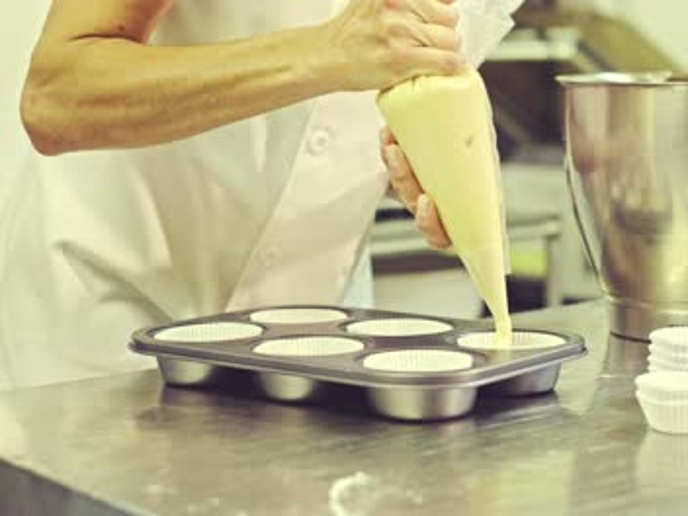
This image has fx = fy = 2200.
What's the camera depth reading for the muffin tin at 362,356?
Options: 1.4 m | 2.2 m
1.4 m

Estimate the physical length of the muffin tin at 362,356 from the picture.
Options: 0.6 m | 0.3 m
0.3 m

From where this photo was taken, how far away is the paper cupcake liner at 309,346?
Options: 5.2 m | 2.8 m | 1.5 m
1.5 m

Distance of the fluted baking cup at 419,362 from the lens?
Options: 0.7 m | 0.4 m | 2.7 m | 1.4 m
1.4 m

